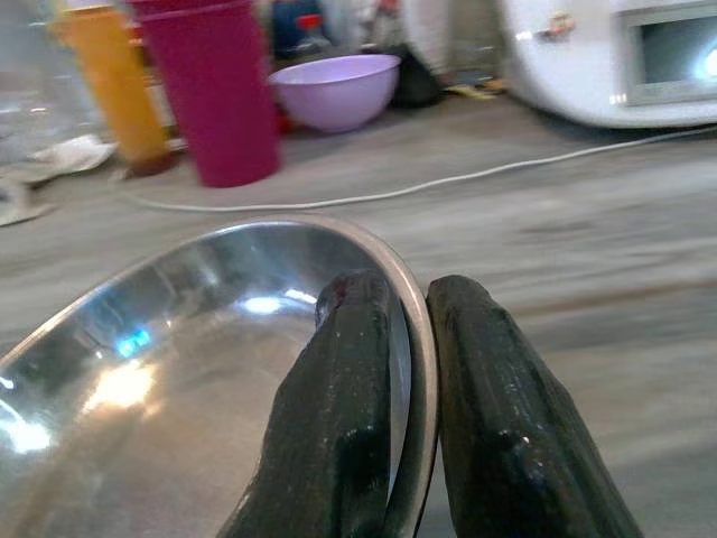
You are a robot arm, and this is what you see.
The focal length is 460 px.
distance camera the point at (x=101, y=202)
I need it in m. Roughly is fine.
roughly 0.39 m
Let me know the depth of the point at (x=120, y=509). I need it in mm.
roughly 136 mm
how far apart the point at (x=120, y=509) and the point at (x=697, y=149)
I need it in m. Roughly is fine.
roughly 0.40 m
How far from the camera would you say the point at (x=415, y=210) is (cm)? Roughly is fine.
roughly 30 cm
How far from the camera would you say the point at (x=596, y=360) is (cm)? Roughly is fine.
roughly 18 cm
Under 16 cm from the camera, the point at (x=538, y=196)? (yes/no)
no
